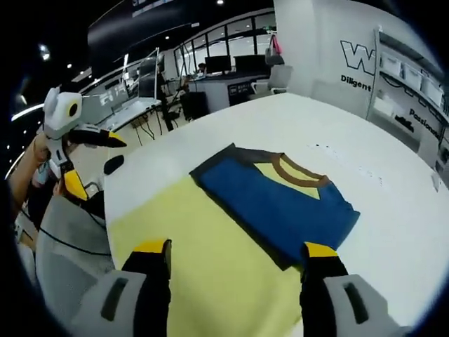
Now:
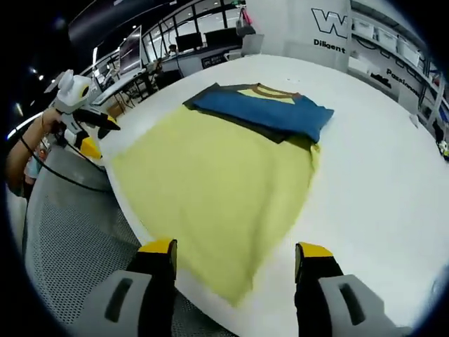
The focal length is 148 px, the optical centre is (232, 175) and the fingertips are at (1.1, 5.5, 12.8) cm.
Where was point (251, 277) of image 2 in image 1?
out of view
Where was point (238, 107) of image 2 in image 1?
[250, 200]
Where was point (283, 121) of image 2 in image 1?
[298, 234]
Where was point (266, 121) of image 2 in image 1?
[278, 232]
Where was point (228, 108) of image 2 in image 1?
[238, 199]
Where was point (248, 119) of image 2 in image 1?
[256, 225]
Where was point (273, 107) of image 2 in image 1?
[292, 204]
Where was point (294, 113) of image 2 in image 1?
[314, 219]
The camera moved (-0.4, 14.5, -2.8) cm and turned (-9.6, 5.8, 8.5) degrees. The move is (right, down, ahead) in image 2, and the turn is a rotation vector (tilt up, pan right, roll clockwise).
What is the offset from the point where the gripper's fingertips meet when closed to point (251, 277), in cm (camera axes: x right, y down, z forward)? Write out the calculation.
Same point in image 1: out of view, so can't triangulate
Depth by eye ≈ 12.0 cm
Right of the camera ≈ 1.8 cm
Down from the camera ≈ 10.0 cm
From the fingertips = (right, down, depth) - fingertips = (1.8, 10.0, 12.0) - (1.1, 5.5, 12.8) = (0.7, 4.5, -0.8) cm
Between the fingers? no
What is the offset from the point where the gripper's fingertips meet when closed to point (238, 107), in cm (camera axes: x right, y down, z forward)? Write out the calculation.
Same point in image 1: (250, 200)
Lens distortion: too large to triangulate
Depth by eye ≈ 29.4 cm
Right of the camera ≈ 1.1 cm
Down from the camera ≈ -14.6 cm
From the fingertips = (right, down, depth) - fingertips = (1.1, -14.6, 29.4) - (1.1, 5.5, 12.8) = (0.0, -20.1, 16.6) cm
Between the fingers? no
